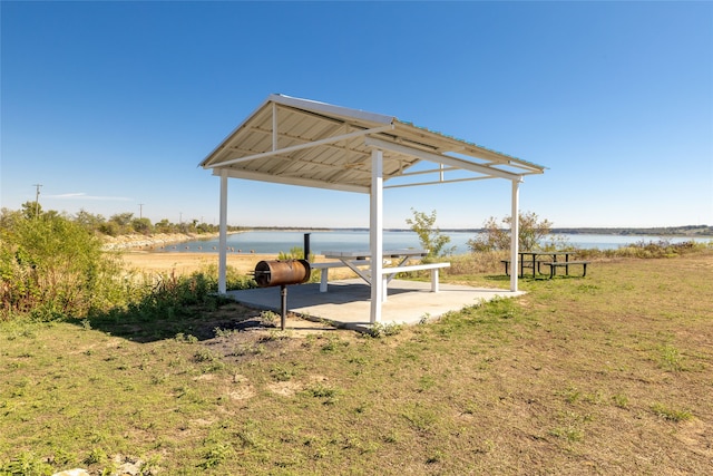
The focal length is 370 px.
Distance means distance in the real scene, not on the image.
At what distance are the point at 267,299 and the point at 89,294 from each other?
301 cm

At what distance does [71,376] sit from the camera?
356cm

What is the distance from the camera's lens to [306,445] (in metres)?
2.39

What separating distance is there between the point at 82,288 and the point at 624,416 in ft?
25.0

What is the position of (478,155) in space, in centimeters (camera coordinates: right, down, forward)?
(231, -156, 702)

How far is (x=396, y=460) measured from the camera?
2.22 m

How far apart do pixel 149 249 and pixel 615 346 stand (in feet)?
158

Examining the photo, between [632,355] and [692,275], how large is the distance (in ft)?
30.9

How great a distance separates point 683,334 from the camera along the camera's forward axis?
4.99m

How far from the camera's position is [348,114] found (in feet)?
16.5

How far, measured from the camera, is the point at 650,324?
18.1 ft

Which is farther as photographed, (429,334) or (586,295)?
(586,295)

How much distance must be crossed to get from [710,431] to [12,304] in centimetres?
862

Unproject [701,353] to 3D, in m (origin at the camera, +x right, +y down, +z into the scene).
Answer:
(3.92, 1.32, 4.22)

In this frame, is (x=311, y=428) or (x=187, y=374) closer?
(x=311, y=428)

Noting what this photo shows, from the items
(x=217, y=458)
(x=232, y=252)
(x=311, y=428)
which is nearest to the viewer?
(x=217, y=458)

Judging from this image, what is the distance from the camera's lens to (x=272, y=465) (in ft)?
7.06

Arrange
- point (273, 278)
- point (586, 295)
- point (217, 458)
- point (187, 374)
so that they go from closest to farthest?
point (217, 458), point (187, 374), point (273, 278), point (586, 295)

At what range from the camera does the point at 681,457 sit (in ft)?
7.39

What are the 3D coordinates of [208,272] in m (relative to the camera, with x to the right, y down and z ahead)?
(-3.75, 0.88, 9.41)

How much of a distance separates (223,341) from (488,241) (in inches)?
692

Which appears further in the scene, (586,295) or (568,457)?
(586,295)

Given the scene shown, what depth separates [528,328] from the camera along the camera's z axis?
5426 mm
